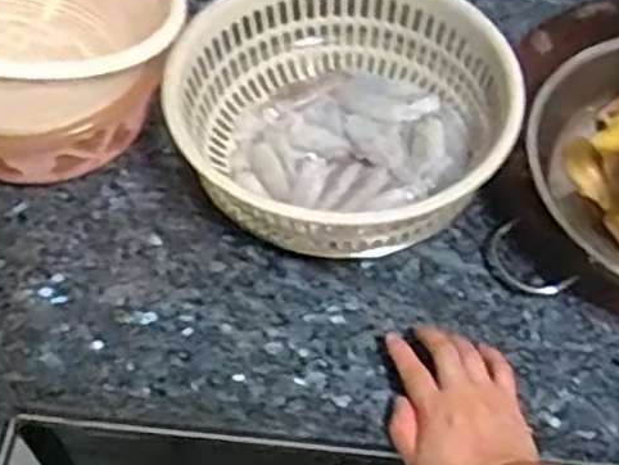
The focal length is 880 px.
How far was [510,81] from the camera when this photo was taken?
0.750 meters

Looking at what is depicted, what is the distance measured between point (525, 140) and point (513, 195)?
0.172 ft

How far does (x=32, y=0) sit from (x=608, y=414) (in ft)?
2.101

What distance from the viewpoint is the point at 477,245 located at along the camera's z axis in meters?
0.761

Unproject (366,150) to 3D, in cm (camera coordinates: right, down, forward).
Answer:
(5.1, -7.1, 80.0)

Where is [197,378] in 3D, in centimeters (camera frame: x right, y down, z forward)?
(-8.8, 11.5, 68.4)

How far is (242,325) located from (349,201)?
140mm

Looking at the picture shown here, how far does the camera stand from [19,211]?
78.7 cm

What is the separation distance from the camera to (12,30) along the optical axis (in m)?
0.829

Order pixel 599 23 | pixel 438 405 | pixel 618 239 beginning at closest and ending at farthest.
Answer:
pixel 438 405
pixel 618 239
pixel 599 23

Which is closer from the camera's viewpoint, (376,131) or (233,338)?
(233,338)

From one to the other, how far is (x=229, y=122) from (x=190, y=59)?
2.78 inches

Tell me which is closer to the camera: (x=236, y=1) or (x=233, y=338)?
(x=233, y=338)

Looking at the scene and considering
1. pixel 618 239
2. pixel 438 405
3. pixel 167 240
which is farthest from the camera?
pixel 167 240

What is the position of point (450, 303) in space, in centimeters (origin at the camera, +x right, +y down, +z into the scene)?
(11.7, 6.0, 72.5)

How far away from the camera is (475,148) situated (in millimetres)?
787

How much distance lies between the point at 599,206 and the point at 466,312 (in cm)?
13.3

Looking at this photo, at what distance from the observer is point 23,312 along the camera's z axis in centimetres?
72.5

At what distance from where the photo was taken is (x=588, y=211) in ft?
2.317

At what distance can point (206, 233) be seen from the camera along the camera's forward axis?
0.769m

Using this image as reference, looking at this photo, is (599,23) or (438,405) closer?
(438,405)

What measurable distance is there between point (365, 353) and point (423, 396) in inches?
2.92

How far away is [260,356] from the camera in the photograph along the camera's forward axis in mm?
697
